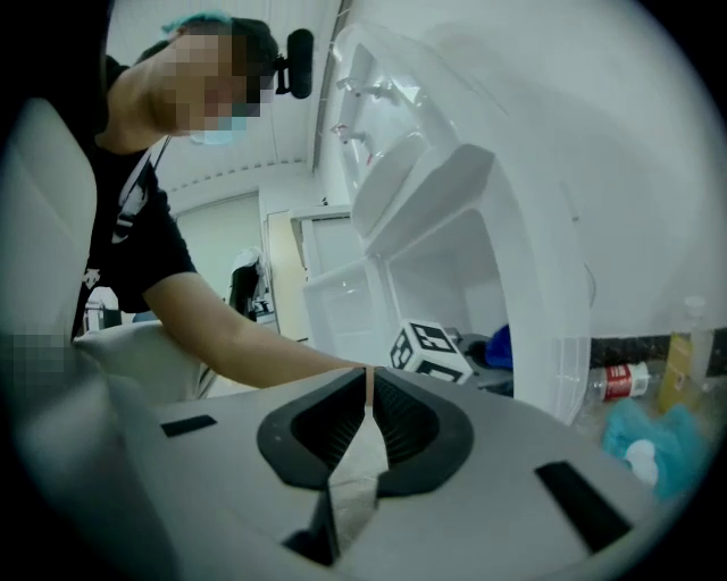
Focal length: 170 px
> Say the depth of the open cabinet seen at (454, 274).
365 millimetres
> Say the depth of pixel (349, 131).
289 millimetres
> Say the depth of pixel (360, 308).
445 millimetres
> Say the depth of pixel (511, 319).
123 millimetres
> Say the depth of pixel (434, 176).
131 millimetres
